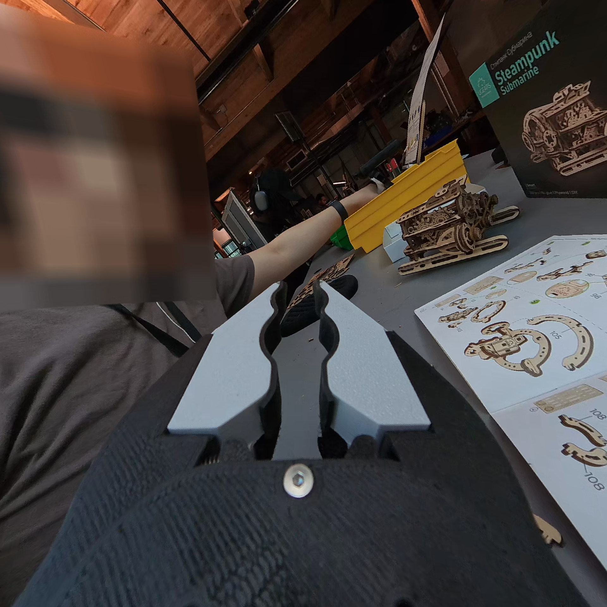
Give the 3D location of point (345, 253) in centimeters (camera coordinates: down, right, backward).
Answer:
(-17.3, 14.4, -88.4)

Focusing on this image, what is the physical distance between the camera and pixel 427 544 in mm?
42

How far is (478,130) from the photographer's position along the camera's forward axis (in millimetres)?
3446

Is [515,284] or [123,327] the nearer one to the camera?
[515,284]

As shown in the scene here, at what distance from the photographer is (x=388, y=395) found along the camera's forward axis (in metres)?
0.072

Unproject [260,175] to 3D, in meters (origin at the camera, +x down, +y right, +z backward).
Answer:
(-0.619, -0.211, -1.235)

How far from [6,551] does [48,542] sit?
0.072ft

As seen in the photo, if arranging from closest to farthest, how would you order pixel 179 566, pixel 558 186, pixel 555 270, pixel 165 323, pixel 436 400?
pixel 179 566, pixel 436 400, pixel 555 270, pixel 558 186, pixel 165 323

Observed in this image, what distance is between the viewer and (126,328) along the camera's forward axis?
0.331 metres

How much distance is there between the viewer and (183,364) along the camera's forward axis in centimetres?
8.1

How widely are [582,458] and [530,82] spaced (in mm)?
318

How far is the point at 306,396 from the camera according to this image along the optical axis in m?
0.285

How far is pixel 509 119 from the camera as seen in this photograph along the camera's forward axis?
28.8cm

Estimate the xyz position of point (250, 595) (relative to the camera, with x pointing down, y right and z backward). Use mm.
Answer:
(43, -8, -38)

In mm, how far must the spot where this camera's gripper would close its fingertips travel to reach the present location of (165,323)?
304

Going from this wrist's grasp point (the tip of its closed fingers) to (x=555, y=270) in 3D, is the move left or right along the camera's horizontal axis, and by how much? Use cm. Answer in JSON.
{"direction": "right", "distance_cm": 18.9}

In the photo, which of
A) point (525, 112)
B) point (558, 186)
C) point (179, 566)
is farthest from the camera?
point (558, 186)

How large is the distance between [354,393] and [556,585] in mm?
45

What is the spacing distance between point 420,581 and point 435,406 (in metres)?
0.038

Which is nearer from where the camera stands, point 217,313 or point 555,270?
point 555,270

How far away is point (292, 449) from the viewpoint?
0.743ft

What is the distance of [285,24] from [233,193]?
16.383 ft

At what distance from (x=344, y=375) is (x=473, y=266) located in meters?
0.288

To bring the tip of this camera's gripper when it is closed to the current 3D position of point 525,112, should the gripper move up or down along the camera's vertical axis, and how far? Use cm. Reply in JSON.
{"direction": "up", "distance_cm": 18.5}

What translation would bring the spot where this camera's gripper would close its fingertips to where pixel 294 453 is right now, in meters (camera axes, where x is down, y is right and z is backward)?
(0.143, -0.007, -0.068)

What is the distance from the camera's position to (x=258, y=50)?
140.21 inches

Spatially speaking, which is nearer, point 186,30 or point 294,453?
point 294,453
